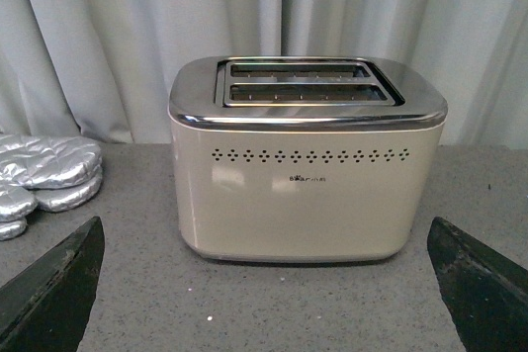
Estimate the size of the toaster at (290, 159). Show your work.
Real size: about 23.0 cm
Edge pixels: (174, 159), (432, 159)
Size in pixels = 432 - 174 = 258 px
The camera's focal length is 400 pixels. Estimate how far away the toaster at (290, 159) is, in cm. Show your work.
Depth = focal length * real size / size in pixels = 400 * 23.0 / 258 = 35.7 cm
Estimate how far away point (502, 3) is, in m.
0.503
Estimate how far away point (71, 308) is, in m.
0.082
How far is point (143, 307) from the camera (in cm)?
38.0
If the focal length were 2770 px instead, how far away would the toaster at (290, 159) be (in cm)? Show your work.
Depth = focal length * real size / size in pixels = 2770 * 23.0 / 258 = 246.9 cm
